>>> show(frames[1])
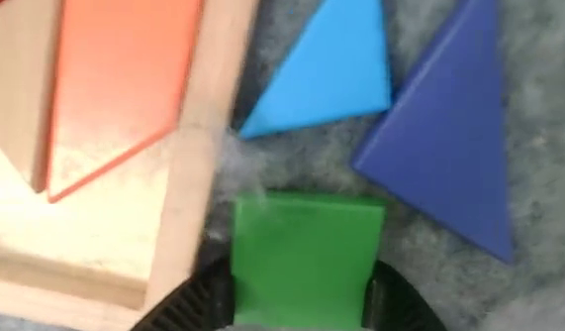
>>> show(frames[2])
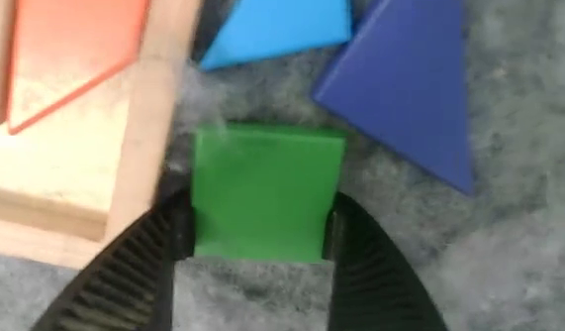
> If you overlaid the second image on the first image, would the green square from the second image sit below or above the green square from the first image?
above
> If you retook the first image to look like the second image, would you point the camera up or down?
down
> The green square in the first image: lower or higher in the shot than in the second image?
lower
